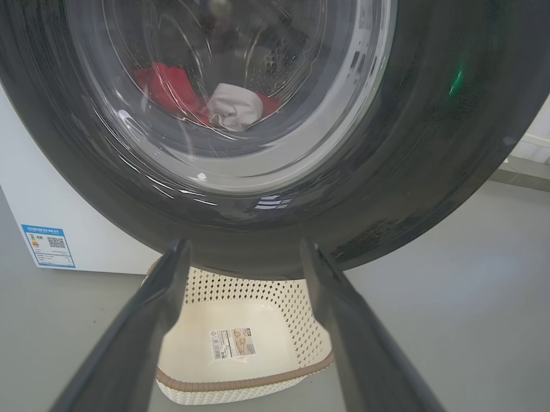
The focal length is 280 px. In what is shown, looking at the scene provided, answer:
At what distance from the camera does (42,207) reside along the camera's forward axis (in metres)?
0.400

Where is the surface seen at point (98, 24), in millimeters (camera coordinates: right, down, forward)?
(-200, -208, 287)

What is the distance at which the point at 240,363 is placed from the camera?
47.3 cm

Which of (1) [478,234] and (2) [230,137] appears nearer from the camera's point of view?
(2) [230,137]

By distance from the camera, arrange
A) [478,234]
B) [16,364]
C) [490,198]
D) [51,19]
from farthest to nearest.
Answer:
[490,198] → [478,234] → [16,364] → [51,19]

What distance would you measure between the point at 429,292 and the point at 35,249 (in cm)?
87.3

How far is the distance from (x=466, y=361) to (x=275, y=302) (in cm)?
41.2

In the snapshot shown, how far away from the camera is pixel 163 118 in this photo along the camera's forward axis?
392 mm

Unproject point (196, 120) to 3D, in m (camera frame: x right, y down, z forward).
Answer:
(-0.124, -0.136, 0.430)

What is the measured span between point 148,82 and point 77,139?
0.454ft

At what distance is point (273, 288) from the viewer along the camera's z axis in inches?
22.03

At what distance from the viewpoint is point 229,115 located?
44.3cm

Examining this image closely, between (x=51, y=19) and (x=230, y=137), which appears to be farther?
(x=230, y=137)

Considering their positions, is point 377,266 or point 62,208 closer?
point 62,208

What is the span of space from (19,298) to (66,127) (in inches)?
14.52

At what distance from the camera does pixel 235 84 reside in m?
0.420

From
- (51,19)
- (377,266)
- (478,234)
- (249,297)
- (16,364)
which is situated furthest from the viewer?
(478,234)

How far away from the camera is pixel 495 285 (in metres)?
0.817

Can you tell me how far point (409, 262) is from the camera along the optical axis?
0.806 meters

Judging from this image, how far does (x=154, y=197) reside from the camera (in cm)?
35.6

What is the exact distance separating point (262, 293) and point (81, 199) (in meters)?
0.371

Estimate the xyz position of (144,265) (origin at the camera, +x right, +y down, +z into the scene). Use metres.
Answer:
(-0.252, 0.116, 0.517)
